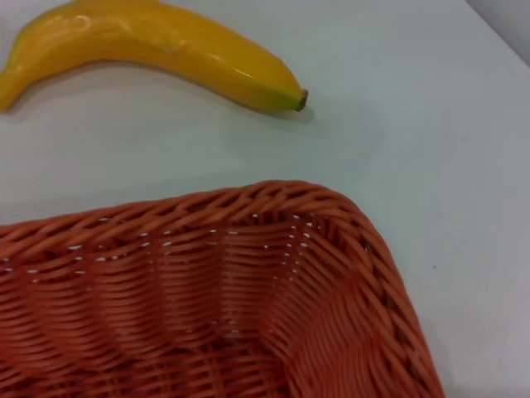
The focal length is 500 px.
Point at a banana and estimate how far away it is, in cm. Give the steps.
Pixel: (158, 46)
Endpoints: (9, 56), (274, 55)
Size in pixels = √((274 − 9)² + (56 − 55)²) = 265 px
Real size ≈ 15.2 cm
Depth = focal length × real size / size in pixels = 500 × 15.2 / 265 = 28.7 cm
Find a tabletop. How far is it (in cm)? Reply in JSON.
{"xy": [398, 133], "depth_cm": 31.9}
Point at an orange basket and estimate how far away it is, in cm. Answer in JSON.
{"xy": [248, 314], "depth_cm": 22.6}
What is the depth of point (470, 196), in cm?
30.0
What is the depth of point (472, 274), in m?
0.275
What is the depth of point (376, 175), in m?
0.302
